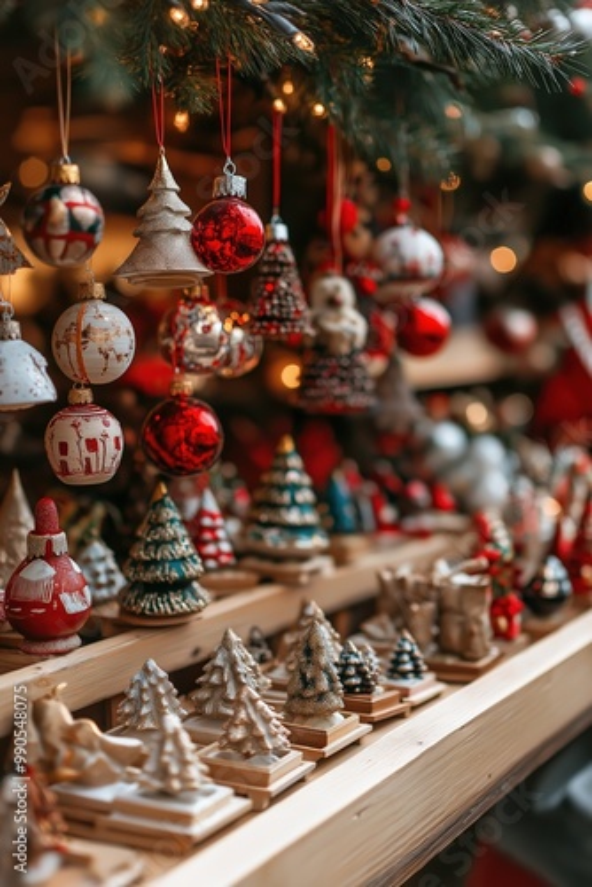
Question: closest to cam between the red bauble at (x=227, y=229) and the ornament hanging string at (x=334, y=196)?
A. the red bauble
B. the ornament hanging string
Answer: A.

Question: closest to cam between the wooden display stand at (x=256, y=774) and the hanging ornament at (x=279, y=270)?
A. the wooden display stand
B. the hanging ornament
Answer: A.

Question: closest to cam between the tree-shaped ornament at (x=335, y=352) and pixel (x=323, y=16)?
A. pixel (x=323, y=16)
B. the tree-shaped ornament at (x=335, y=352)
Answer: A.

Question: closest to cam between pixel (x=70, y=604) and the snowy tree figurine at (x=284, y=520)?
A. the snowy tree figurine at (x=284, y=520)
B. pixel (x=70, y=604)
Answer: B.

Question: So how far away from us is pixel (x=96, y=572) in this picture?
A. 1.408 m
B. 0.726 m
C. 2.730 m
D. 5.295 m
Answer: A.

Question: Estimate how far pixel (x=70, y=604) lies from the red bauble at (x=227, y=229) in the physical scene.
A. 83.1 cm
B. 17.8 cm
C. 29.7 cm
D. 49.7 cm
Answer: C.

